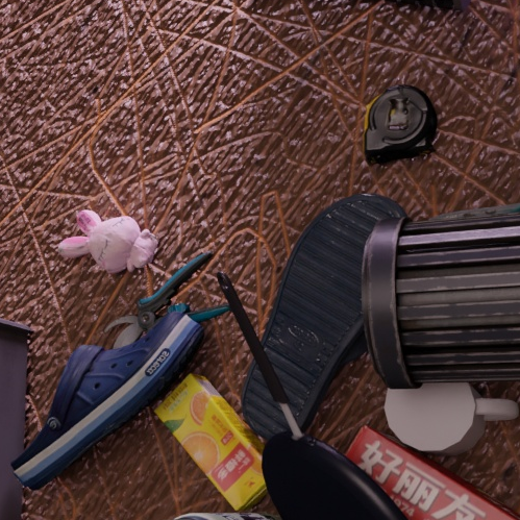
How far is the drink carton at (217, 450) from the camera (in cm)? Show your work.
Opposite edges: (173, 388), (263, 497)
Actual size across the line of sight ≈ 14.0 cm
Size in pixels = √((263 - 173)² + (497 - 388)²) = 141 px
Focal length ≈ 960 px
Distance from the camera = focal length · actual size / size in pixels = 960 · 14.0 / 141 = 95.3 cm
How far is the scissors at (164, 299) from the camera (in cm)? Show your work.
Opposite edges: (117, 335), (212, 257)
Actual size across the line of sight ≈ 13.1 cm
Size in pixels = √((212 - 117)² + (335 - 257)²) = 123 px
Distance from the camera = focal length · actual size / size in pixels = 960 · 13.1 / 123 = 102.2 cm
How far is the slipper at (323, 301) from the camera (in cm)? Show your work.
Opposite edges: (364, 194), (282, 433)
Actual size across the line of sight ≈ 24.2 cm
Size in pixels = √((364 - 282)² + (433 - 194)²) = 253 px
Distance from the camera = focal length · actual size / size in pixels = 960 · 24.2 / 253 = 91.8 cm
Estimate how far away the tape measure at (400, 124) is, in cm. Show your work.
Opposite edges: (399, 84), (399, 159)
Actual size across the line of sight ≈ 7.4 cm
Size in pixels = 159 - 84 = 75 px
Distance from the camera = focal length · actual size / size in pixels = 960 · 7.4 / 75 = 94.7 cm
